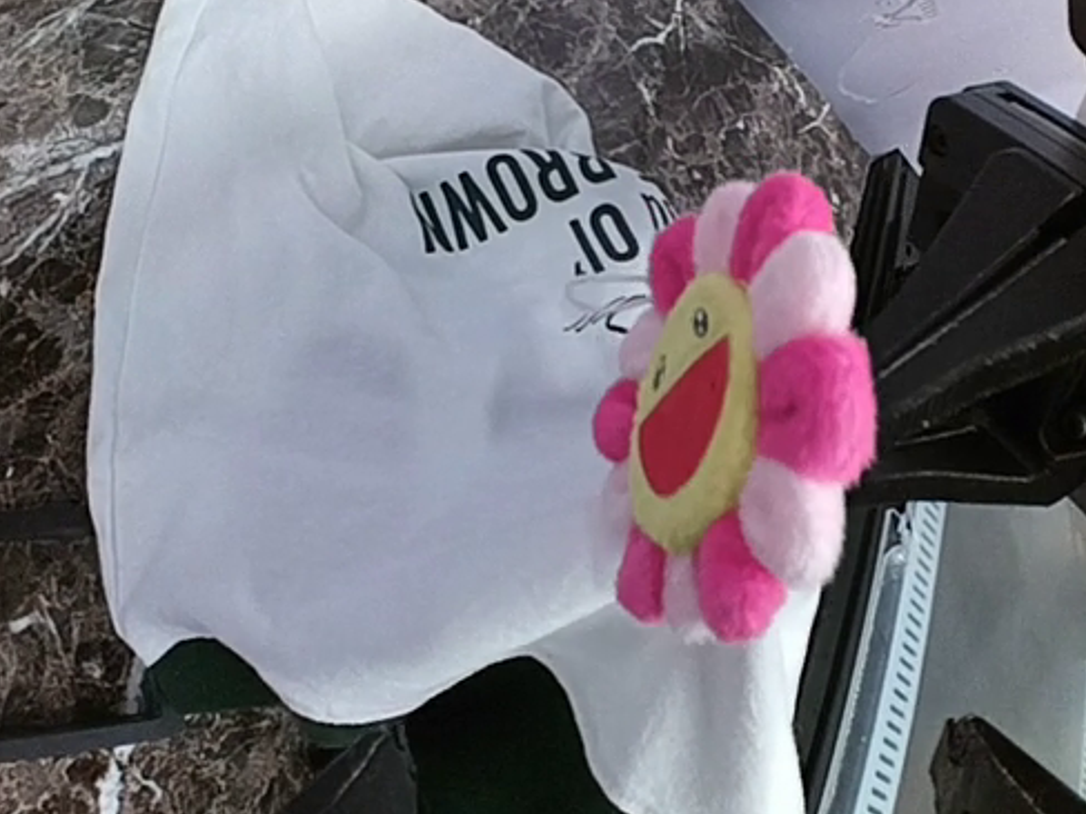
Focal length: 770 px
From this photo, how wide is the pink petal seen at (x=804, y=283)? In mm, please. A rough figure will do. Leave out the unit.
13
What's the z-distance of the pink petal seen at (x=804, y=283) from the camera? In mm, please. A rough figure will do. Leave out the unit.
87
